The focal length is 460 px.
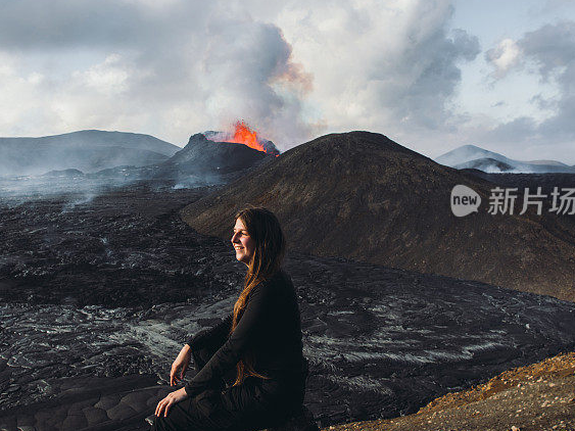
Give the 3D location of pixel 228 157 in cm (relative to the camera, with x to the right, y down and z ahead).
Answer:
(-720, -700, 5520)

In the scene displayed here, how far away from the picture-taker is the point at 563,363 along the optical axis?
25.6ft

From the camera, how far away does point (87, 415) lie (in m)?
5.64

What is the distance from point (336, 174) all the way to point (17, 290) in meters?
13.3

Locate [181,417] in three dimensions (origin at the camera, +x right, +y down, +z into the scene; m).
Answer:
(-0.54, 1.02, 2.33)

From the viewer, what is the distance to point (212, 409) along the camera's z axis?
230 cm

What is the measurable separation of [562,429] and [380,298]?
8213mm

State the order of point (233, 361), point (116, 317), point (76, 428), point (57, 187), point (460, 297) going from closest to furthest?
point (233, 361) → point (76, 428) → point (116, 317) → point (460, 297) → point (57, 187)

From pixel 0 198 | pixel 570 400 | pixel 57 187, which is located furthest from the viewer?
pixel 57 187

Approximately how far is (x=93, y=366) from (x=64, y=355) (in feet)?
2.28

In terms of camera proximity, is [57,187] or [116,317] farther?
[57,187]

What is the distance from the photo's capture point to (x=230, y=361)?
227 centimetres

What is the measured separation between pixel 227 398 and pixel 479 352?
24.6 feet

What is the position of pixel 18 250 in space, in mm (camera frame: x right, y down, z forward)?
(-8949, 1172, 14990)

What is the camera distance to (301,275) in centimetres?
1359

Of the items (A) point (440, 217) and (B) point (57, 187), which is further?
(B) point (57, 187)

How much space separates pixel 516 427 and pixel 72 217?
874 inches

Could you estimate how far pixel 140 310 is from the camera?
1004cm

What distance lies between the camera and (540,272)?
1388cm

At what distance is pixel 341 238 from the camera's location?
670 inches

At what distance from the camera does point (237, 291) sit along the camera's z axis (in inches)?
467

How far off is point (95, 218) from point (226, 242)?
26.8 feet

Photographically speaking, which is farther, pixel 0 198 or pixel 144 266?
pixel 0 198
